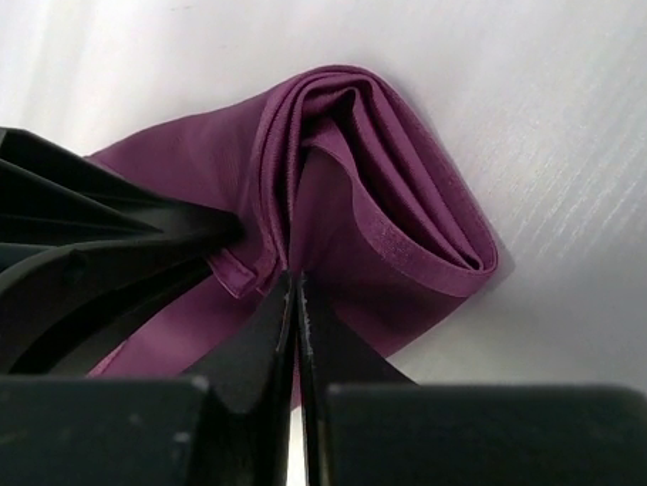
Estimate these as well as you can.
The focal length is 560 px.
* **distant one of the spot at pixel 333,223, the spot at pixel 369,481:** the spot at pixel 333,223
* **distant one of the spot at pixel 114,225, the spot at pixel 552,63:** the spot at pixel 114,225
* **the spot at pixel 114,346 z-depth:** 155 mm
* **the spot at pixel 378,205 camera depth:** 145 mm
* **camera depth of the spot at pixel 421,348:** 150 mm
